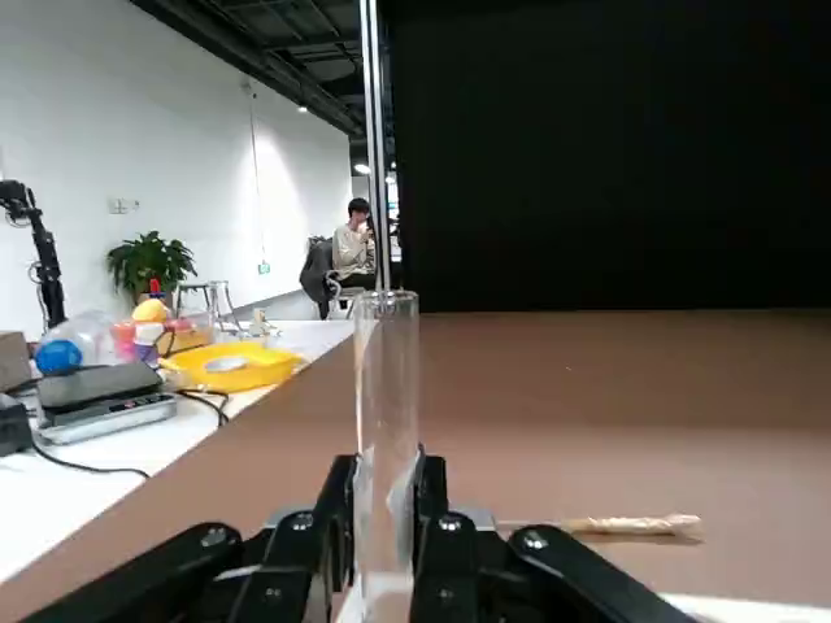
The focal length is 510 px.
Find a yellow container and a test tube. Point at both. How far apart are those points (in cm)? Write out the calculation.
Yellow container: at (269, 366), depth ≈ 76.5 cm
Test tube: at (384, 314), depth ≈ 13.3 cm
Gap across the image ≈ 22.9 cm
Depth gap = 76.5 − 13.3 = 63.2 cm
Distance = √(gap across the image² + depth gap²) = √(22.9² + 63.2²) = 67.2 cm
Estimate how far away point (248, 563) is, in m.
0.098
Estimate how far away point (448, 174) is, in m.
1.284
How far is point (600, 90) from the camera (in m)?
1.181
